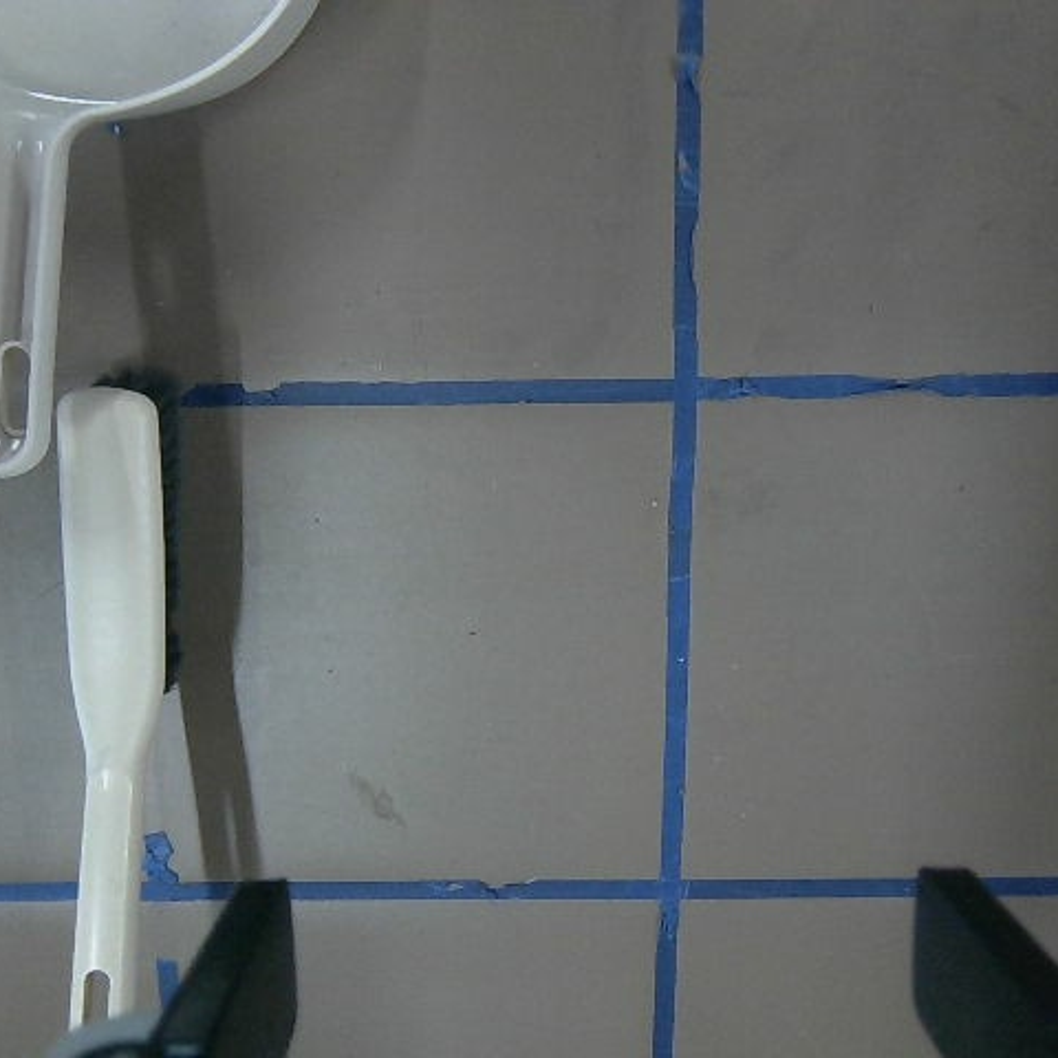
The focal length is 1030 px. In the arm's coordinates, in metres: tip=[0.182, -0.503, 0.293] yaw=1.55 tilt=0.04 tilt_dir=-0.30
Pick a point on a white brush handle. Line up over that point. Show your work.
White brush handle: at (111, 474)
Spot straight below the gripper: (556, 557)
Gap right in the image ≈ -0.172 m
Gap up in the image ≈ 0.046 m
Image right, in the arm's axes = (cos(yaw), sin(yaw)) = (cos(1.55), sin(1.55)) = (0.021, 1.000)
Image up, in the arm's axes = (-sin(yaw), cos(yaw)) = (-1.000, 0.021)
Move = gap right × image right + gap up × image up = -0.172 × (0.021, 1.000) + 0.046 × (-1.000, 0.021) = (-0.050, -0.171) m
New position = tip + move = (0.182, -0.503) + (-0.050, -0.171) = (0.132, -0.674) m
Distance to move = √((-0.050)² + (-0.171)²) = 0.178 m
Lined up to begin with (within 0.02 m)? 0.178 ≥ 0.02, so no
